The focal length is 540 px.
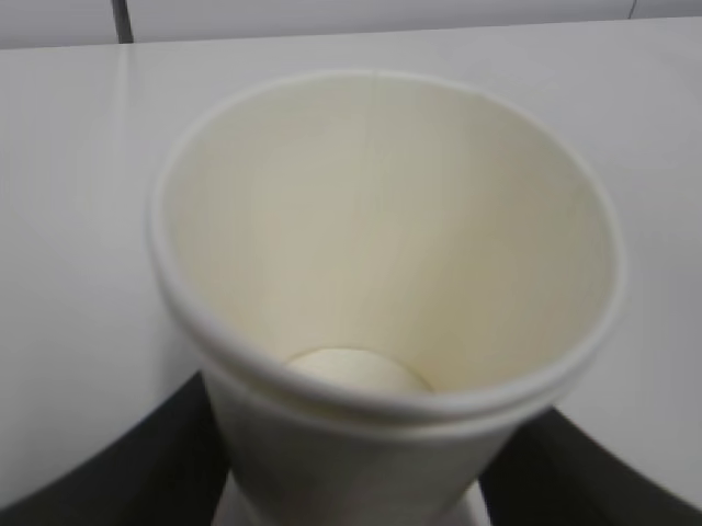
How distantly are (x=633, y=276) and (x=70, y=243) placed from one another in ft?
0.634

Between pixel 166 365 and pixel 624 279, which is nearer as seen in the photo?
pixel 166 365

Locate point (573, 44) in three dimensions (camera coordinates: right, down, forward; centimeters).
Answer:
(15.4, -13.9, 37.7)

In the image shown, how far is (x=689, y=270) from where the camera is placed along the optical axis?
7.74 inches

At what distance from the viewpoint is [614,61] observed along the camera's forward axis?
1.173 ft

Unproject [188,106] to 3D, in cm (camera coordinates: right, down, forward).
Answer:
(-7.9, -6.7, 26.4)

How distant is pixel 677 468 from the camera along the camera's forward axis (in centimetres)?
13.5

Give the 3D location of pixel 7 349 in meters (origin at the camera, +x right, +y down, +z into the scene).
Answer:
(-0.092, 0.028, 0.146)

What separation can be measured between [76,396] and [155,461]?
8.0cm

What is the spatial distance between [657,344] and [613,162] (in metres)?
0.115

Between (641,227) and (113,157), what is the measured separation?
0.704ft

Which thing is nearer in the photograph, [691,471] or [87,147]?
[691,471]

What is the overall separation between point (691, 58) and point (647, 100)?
100 mm

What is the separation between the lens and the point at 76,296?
16.3cm

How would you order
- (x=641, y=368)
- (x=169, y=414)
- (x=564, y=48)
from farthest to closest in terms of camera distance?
(x=564, y=48), (x=641, y=368), (x=169, y=414)

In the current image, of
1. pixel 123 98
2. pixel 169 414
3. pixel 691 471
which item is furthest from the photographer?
pixel 123 98

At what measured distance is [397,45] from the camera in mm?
350

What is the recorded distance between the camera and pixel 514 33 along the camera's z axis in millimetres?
386

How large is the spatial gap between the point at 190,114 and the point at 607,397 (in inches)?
8.27

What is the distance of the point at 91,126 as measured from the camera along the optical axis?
0.241 meters

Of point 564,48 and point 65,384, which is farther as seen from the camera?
point 564,48

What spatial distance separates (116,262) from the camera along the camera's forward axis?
0.176 meters

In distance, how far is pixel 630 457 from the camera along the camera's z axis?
0.137 metres
